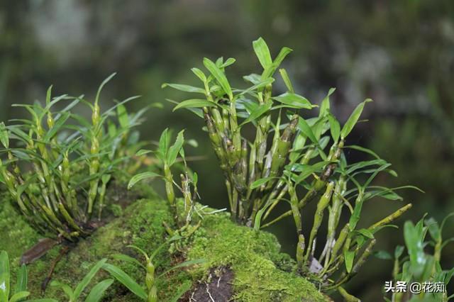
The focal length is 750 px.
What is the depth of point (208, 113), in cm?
72.0
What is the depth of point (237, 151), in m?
0.723
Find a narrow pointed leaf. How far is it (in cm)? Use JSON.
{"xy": [125, 280], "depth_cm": 64.4}
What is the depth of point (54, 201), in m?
0.751
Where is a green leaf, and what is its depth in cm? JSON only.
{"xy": [415, 246], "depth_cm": 58.2}
